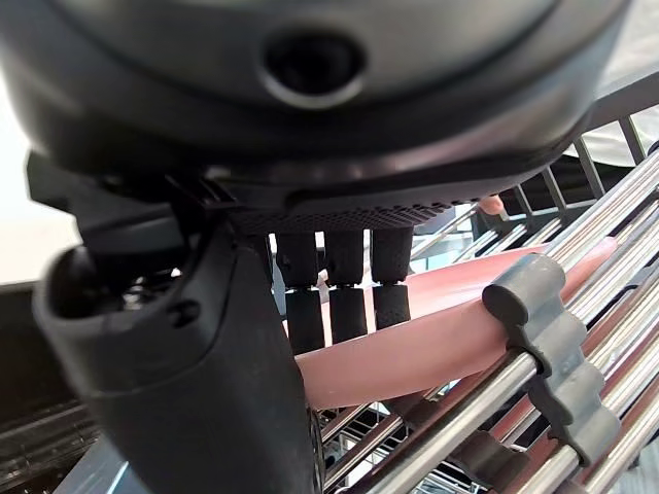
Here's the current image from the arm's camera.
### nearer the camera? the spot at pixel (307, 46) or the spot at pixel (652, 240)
The spot at pixel (307, 46)

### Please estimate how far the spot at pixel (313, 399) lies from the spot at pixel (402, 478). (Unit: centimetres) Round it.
3 centimetres

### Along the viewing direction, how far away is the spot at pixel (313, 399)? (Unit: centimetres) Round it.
9 centimetres

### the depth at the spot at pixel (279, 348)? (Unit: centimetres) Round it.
7 centimetres

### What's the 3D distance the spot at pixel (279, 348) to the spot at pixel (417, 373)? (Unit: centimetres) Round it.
4 centimetres

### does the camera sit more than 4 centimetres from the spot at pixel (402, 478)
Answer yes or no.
Yes

